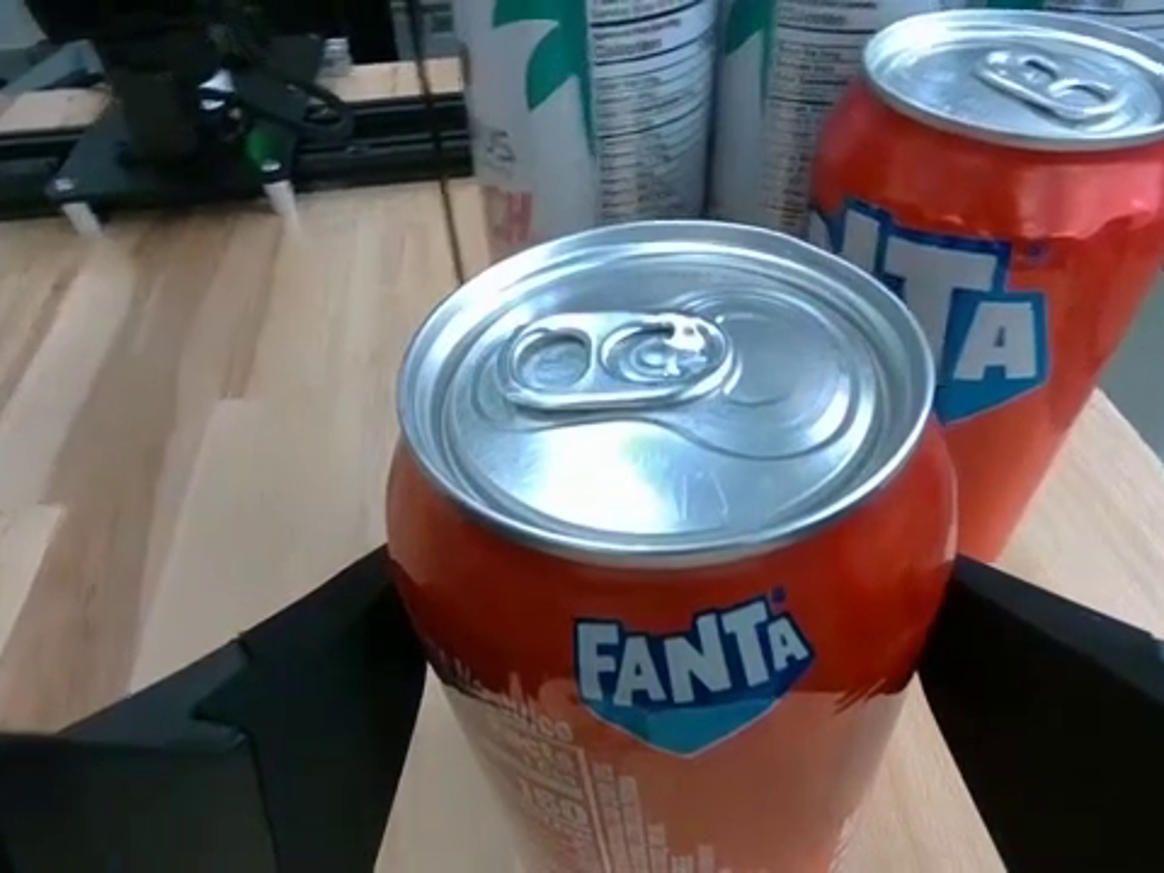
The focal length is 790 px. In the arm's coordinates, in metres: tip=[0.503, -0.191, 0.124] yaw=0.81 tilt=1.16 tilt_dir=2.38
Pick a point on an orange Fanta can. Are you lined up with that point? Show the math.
Orange Fanta can: at (668, 534)
Spot straight below the gripper: (688, 569)
Gap right in the image ≈ -0.006 m
Gap up in the image ≈ -0.023 m, ignoring height (the point only appears above the landing spot because of the viewpoint)
Image right, in the arm's axes = (cos(yaw), sin(yaw)) = (cos(0.81), sin(0.81)) = (0.689, 0.724)
Image up, in the arm's axes = (-sin(yaw), cos(yaw)) = (-0.724, 0.689)
Move = gap right × image right + gap up × image up = -0.006 × (0.689, 0.724) + (-0.023) × (-0.724, 0.689) = (0.013, -0.020) m
Goal = tip + move = (0.503, -0.191) + (0.013, -0.020) = (0.516, -0.211) m
Distance to move = √(0.013² + (-0.020)²) = 0.024 m
Lined up (within 0.02 m)? 0.024 ≥ 0.02, so no
